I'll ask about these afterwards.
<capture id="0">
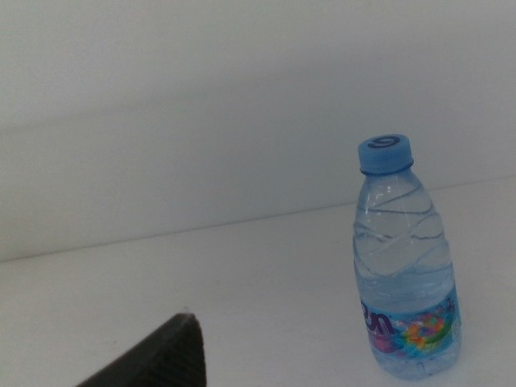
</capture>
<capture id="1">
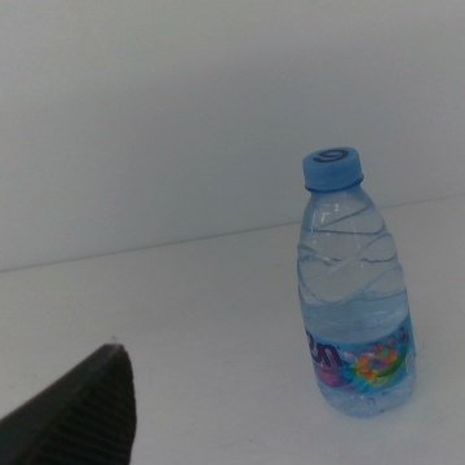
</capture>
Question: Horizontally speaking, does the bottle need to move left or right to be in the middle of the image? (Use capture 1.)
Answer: left

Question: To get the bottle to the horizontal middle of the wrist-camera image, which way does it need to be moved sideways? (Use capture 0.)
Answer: left

